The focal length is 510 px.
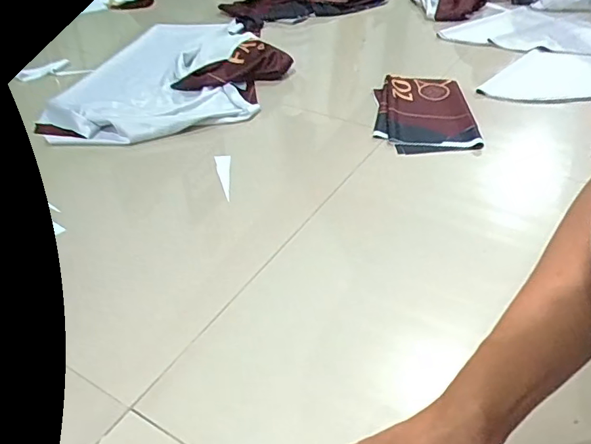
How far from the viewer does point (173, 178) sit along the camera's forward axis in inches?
34.73

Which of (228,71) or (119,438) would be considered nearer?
(119,438)

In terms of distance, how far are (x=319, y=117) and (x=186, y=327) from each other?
20.31 inches

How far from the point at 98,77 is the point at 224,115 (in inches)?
10.28

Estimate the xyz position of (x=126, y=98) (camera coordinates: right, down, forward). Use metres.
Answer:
(-0.301, -0.220, 0.901)

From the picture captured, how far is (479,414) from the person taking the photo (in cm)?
33.3

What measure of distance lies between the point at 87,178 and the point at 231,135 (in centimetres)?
24.5

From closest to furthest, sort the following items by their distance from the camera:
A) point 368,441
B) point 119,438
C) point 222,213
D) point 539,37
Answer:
point 368,441, point 119,438, point 222,213, point 539,37

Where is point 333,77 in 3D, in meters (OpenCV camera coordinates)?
(0.104, -0.398, 1.400)

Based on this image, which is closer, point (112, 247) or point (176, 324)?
point (112, 247)

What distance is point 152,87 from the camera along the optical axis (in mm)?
941

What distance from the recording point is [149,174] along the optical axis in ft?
2.817

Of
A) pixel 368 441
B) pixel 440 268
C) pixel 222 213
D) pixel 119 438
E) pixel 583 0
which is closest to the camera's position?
pixel 368 441

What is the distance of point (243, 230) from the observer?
1014mm

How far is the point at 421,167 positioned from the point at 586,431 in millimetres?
448

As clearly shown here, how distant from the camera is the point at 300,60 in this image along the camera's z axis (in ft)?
4.233

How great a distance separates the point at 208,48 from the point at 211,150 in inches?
10.05

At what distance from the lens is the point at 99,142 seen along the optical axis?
800 millimetres

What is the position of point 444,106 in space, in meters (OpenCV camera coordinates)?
(0.265, -0.206, 0.899)

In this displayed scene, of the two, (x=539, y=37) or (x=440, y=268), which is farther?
(x=539, y=37)

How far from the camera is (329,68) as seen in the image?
137.1cm

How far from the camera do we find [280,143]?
35.45 inches

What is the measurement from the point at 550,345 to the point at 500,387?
0.045 metres
